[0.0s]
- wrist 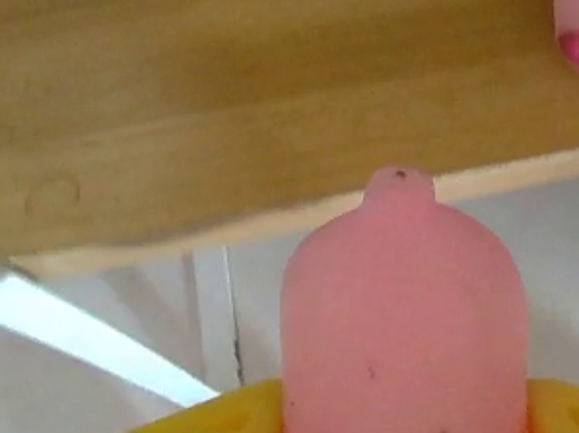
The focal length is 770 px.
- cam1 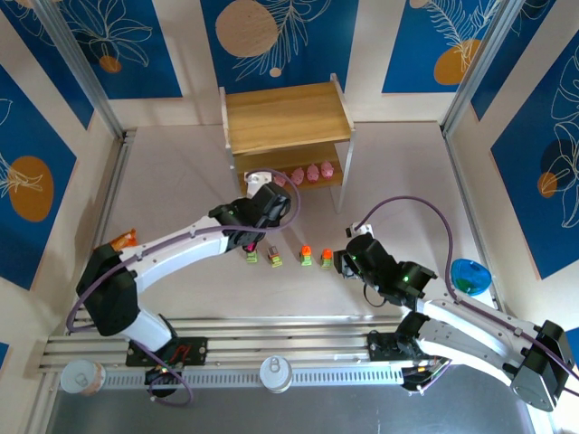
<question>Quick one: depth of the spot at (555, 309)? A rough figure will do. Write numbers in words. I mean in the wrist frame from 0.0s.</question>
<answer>Twenty-six centimetres</answer>
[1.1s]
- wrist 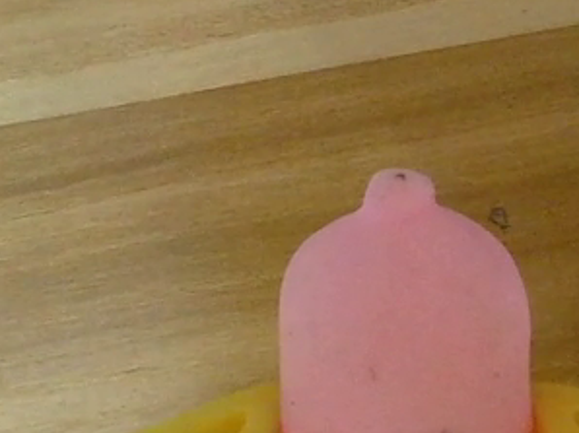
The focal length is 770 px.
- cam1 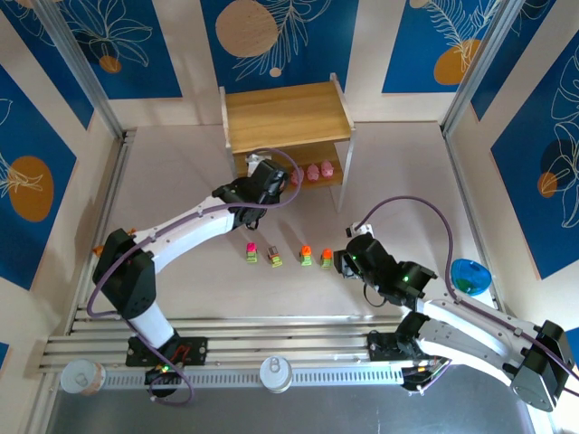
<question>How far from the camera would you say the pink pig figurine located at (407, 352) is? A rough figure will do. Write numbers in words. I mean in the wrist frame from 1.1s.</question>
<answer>Eight centimetres</answer>
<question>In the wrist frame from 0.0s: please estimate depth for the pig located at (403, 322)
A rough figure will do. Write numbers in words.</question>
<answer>Eight centimetres</answer>
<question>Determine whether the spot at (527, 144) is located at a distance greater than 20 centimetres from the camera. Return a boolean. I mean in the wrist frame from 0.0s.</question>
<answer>False</answer>
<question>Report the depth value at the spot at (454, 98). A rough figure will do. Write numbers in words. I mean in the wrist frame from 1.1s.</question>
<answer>Twelve centimetres</answer>
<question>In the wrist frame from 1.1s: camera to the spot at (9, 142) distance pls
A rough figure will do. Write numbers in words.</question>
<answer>Thirteen centimetres</answer>
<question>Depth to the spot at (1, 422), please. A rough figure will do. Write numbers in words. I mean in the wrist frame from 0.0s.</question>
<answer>Twenty-seven centimetres</answer>
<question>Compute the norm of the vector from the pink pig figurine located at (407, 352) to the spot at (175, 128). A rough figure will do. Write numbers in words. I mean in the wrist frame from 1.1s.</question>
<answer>Six centimetres</answer>
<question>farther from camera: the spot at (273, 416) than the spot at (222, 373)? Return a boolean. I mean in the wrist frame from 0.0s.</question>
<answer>False</answer>
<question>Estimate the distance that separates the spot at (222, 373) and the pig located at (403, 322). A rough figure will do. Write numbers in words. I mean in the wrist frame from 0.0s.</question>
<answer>Nineteen centimetres</answer>
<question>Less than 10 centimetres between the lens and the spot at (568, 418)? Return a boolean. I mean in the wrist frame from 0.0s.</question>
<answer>True</answer>
